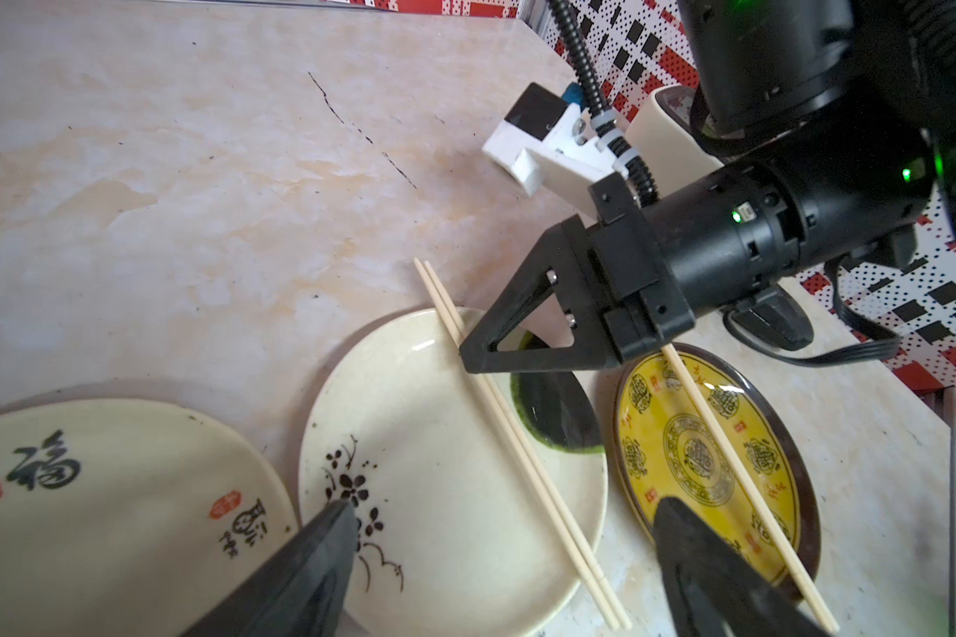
<question>Does the TCP fall short of the cream flower plate @ (430, 497) after 3.7 centimeters along its heading? (yes/no)</question>
<answer>Yes</answer>
<question>Measure the sideways offset of the dark green dish @ (556, 407) from the jaws.</question>
<answer>3.2 centimeters to the right to line up with the dark green dish @ (556, 407).</answer>
<question>distance left right from fingers to the cream flower plate @ (430, 497)?</question>
<answer>3.5 centimeters to the left, roughly.</answer>
<question>From the tips of the fingers, how far forward along the approach axis is the dark green dish @ (556, 407)?</question>
<answer>10.4 centimeters forward.</answer>
<question>Please report the distance between the fingertips and the calligraphy plate @ (97, 497).</question>
<answer>15.7 centimeters, roughly.</answer>
